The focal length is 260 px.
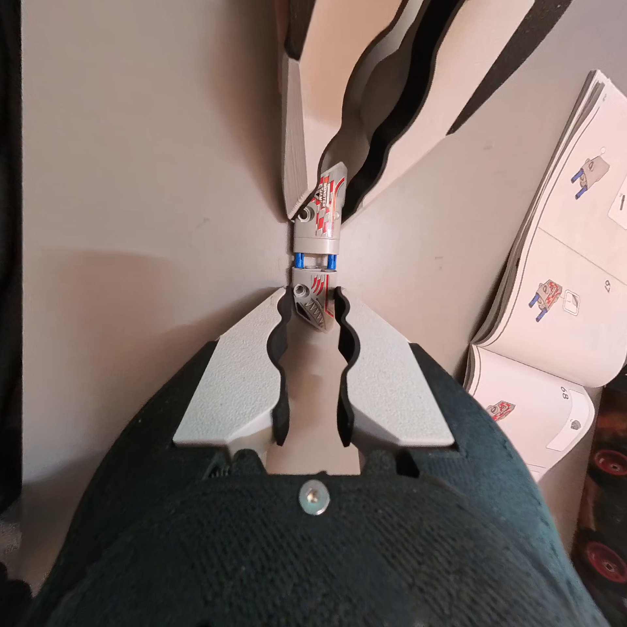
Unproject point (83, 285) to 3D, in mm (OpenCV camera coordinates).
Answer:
(-116, -14, 132)

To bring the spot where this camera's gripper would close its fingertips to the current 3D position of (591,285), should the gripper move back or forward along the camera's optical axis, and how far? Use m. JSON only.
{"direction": "forward", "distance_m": 0.048}

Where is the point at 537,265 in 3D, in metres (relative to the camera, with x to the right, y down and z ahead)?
(0.156, -0.033, 0.184)

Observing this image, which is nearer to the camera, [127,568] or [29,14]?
[127,568]

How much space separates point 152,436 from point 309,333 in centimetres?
10.8

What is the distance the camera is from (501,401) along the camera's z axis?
0.191m

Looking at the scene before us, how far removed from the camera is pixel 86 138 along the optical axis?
0.122 metres

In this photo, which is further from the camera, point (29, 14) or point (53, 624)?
point (29, 14)

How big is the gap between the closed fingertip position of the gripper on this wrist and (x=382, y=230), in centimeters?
5.8

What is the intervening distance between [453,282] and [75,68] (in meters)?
0.229

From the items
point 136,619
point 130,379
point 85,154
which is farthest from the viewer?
point 130,379

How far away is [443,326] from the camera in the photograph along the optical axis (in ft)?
0.610

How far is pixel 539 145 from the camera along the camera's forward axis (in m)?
0.176

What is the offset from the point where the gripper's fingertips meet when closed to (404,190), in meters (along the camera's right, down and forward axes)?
(0.056, -0.061, 0.009)

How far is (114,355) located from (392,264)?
0.553 ft

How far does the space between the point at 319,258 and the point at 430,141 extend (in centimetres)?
7.4

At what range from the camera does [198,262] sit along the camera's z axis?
5.61 inches

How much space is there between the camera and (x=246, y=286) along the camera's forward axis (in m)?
0.150

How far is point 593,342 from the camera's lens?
0.198 meters

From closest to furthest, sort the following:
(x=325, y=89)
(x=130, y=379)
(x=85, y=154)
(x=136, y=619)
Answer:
(x=136, y=619) → (x=325, y=89) → (x=85, y=154) → (x=130, y=379)

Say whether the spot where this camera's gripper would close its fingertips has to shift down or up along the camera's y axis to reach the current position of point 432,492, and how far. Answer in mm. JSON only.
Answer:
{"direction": "down", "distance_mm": 49}

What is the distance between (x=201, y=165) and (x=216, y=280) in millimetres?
58

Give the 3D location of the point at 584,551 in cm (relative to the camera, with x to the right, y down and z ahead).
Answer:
(26.6, 23.4, 25.8)

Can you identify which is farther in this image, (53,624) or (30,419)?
(30,419)

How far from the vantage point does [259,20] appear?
5.07 inches

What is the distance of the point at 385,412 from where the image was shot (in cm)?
7.0

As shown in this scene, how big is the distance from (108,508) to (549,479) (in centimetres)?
34.0
